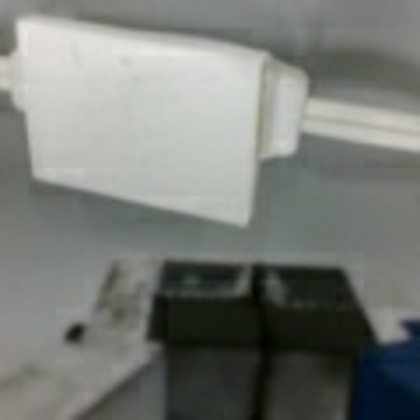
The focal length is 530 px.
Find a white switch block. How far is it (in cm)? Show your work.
Position in the image: (148, 124)
Edges: (130, 202), (167, 38)
Size in the image = √((167 − 130)² + (202 − 38)²) = 168 px
True size ≈ 3.0 cm
Depth = focal length × true size ÷ size in the image = 530 × 3.0 ÷ 168 = 9.5 cm
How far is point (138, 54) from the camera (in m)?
0.087
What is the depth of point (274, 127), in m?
0.099
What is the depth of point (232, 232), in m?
0.132
